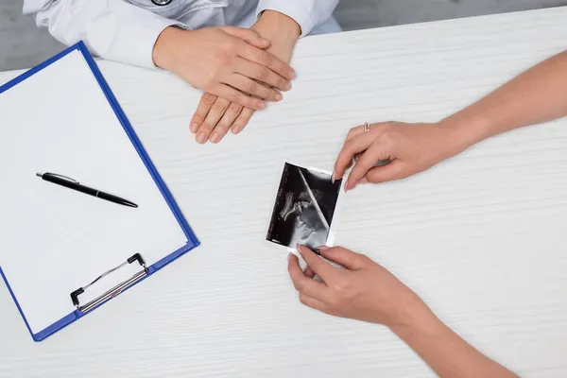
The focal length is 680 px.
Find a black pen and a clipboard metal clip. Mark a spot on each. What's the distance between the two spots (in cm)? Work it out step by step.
Black pen: pixel (83, 188), depth ≈ 85.9 cm
Clipboard metal clip: pixel (113, 289), depth ≈ 83.8 cm
Offset in the image plane ≈ 13.3 cm
Depth offset = 85.9 - 83.8 = 2.1 cm
Distance = √(offset in the image plane² + depth offset²) = √(13.3² + 2.1²) = 13.5 cm
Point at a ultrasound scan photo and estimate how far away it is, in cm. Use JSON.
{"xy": [303, 208], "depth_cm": 86.0}
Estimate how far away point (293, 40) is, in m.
0.924
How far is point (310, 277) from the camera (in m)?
0.843
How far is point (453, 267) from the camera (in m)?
0.825
